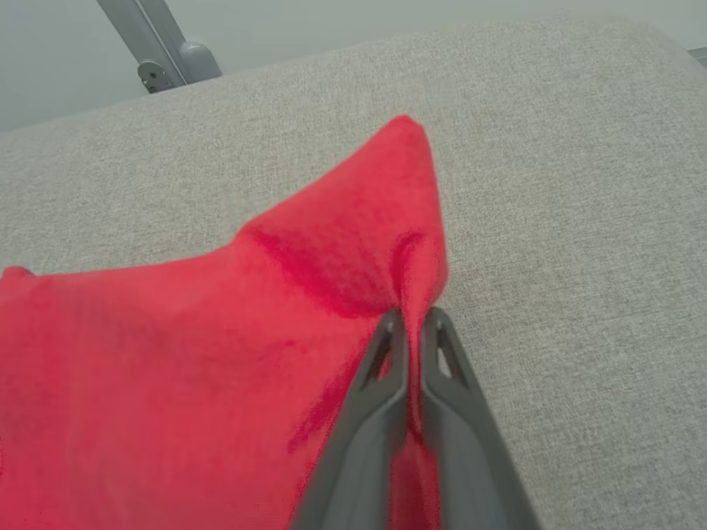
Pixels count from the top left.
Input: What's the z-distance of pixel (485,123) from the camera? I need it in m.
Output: 0.256
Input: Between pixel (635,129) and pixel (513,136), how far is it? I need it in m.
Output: 0.069
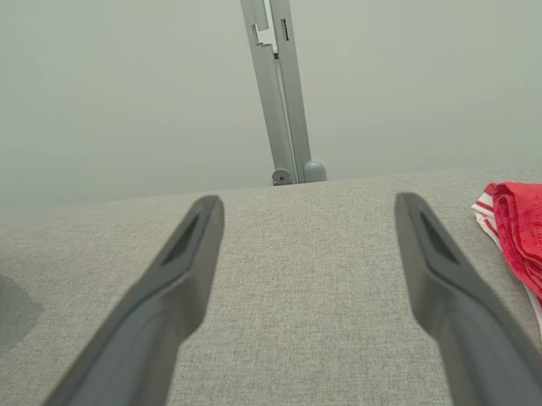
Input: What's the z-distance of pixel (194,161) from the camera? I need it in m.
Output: 0.827
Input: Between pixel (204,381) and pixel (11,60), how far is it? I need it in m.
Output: 0.755
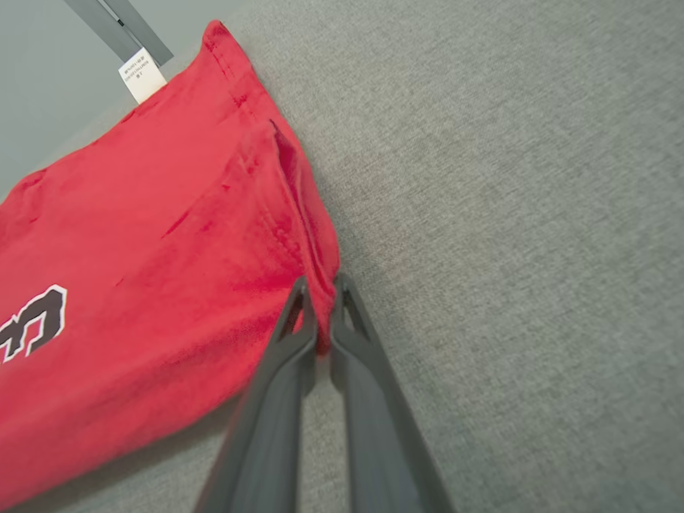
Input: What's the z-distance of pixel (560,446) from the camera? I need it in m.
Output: 0.092
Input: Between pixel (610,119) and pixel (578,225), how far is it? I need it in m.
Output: 0.040
